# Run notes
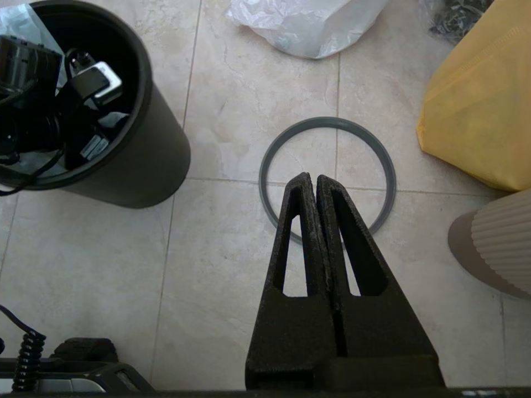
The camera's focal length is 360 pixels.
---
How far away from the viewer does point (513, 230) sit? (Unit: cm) 45.1
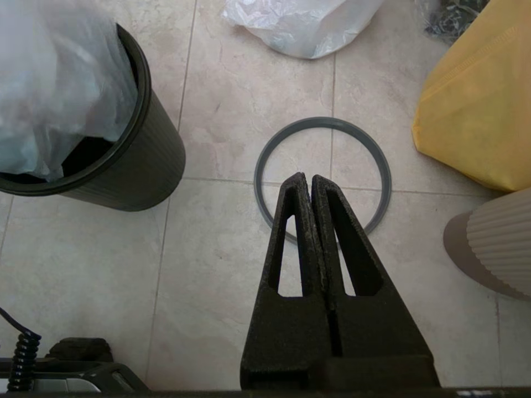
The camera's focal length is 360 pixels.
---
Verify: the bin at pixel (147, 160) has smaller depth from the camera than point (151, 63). Yes.
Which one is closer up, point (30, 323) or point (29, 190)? point (29, 190)
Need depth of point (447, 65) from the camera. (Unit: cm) 56.3
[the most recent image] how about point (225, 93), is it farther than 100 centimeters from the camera No.
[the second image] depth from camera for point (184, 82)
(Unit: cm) 71.4
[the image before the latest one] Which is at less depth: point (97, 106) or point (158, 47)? point (97, 106)
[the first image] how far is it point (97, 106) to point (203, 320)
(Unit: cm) 38.8
